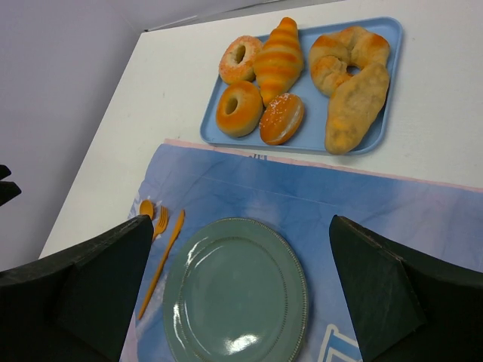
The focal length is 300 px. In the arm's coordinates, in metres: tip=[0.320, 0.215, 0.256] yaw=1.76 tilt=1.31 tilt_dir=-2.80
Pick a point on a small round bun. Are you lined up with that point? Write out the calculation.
Small round bun: at (281, 118)
Going straight down, the gripper lands at: (343, 272)
Error right in the image ≈ -0.049 m
Error up in the image ≈ 0.209 m
Image right, in the arm's axes = (cos(yaw), sin(yaw)) = (cos(1.76), sin(1.76)) = (-0.188, 0.982)
Image up, in the arm's axes = (-sin(yaw), cos(yaw)) = (-0.982, -0.188)
Move = error right × image right + error up × image up = -0.049 × (-0.188, 0.982) + 0.209 × (-0.982, -0.188) = (-0.196, -0.087) m
Goal = tip + move = (0.320, 0.215) + (-0.196, -0.087) = (0.124, 0.128) m
Length of the move = √((-0.196)² + (-0.087)²) = 0.214 m
Lined up (within 0.02 m)? 0.214 ≥ 0.02, so no
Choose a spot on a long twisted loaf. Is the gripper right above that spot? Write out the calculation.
Long twisted loaf: at (356, 105)
Going straight down, the gripper lands at: (343, 272)
Error right in the image ≈ 0.051 m
Error up in the image ≈ 0.194 m
Image right, in the arm's axes = (cos(yaw), sin(yaw)) = (cos(1.76), sin(1.76)) = (-0.188, 0.982)
Image up, in the arm's axes = (-sin(yaw), cos(yaw)) = (-0.982, -0.188)
Move = error right × image right + error up × image up = 0.051 × (-0.188, 0.982) + 0.194 × (-0.982, -0.188) = (-0.200, 0.014) m
Goal = tip + move = (0.320, 0.215) + (-0.200, 0.014) = (0.120, 0.229) m
Length of the move = √((-0.200)² + 0.014²) = 0.200 m
Lined up (within 0.02 m)? 0.200 ≥ 0.02, so no
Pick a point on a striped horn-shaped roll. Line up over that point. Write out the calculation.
Striped horn-shaped roll: at (277, 60)
Going straight down, the gripper lands at: (343, 272)
Error right in the image ≈ -0.048 m
Error up in the image ≈ 0.314 m
Image right, in the arm's axes = (cos(yaw), sin(yaw)) = (cos(1.76), sin(1.76)) = (-0.188, 0.982)
Image up, in the arm's axes = (-sin(yaw), cos(yaw)) = (-0.982, -0.188)
Move = error right × image right + error up × image up = -0.048 × (-0.188, 0.982) + 0.314 × (-0.982, -0.188) = (-0.299, -0.106) m
Goal = tip + move = (0.320, 0.215) + (-0.299, -0.106) = (0.021, 0.109) m
Length of the move = √((-0.299)² + (-0.106)²) = 0.317 m
Already lined up (within 0.02 m)? 0.317 ≥ 0.02, so no
